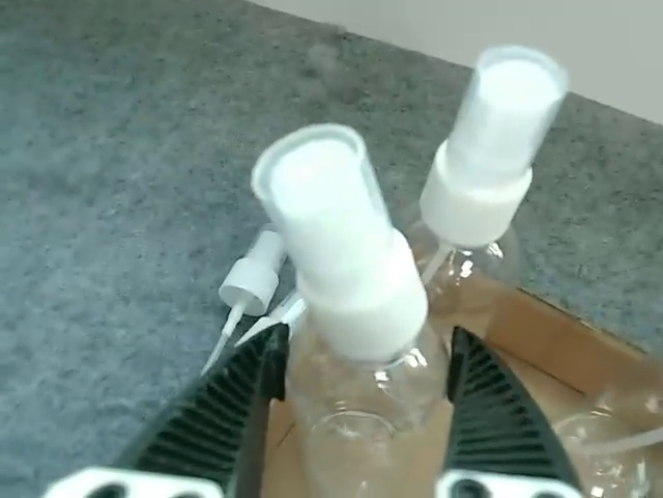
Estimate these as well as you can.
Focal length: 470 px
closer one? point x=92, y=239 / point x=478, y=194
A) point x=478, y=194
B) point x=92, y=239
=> A
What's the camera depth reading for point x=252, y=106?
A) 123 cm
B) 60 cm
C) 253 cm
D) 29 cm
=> D
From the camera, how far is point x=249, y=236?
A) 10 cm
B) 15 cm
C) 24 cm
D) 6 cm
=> C
